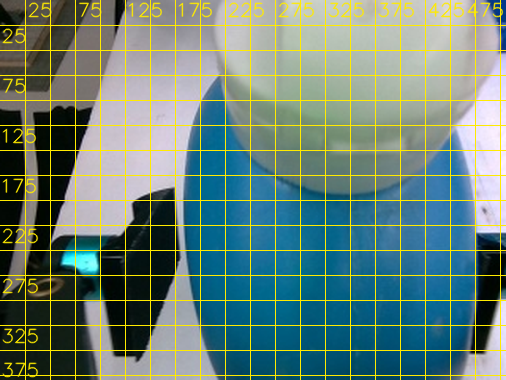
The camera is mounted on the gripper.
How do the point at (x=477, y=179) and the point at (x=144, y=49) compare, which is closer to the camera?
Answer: The point at (x=477, y=179).
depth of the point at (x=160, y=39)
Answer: About 32.9 cm.
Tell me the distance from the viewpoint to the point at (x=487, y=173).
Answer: About 24.4 cm.
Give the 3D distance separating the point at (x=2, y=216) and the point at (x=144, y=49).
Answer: About 20.9 cm.
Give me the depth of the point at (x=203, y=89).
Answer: About 29.4 cm.
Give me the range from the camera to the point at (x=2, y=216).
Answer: About 32.2 cm.
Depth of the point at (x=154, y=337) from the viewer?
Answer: About 20.0 cm.
